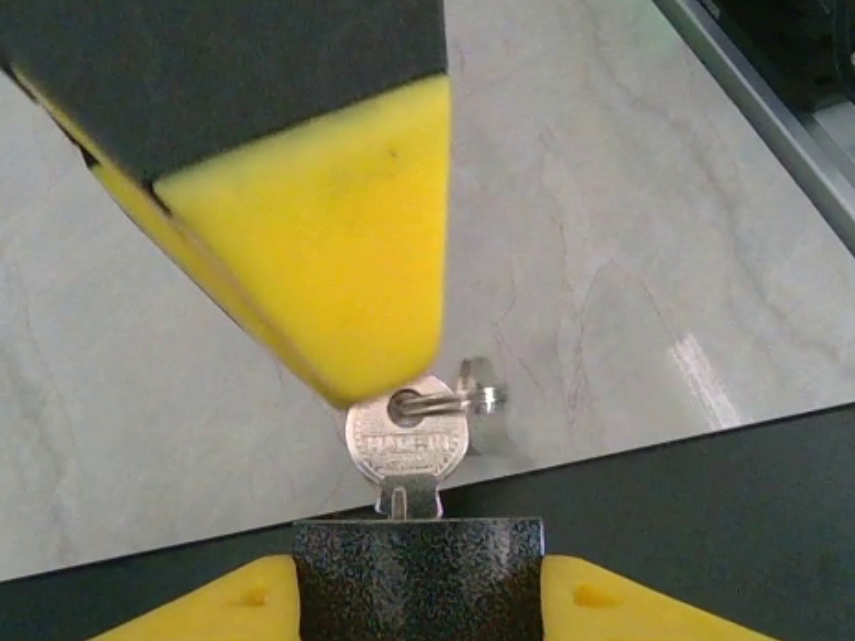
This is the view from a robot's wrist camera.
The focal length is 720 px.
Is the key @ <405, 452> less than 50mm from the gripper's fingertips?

yes

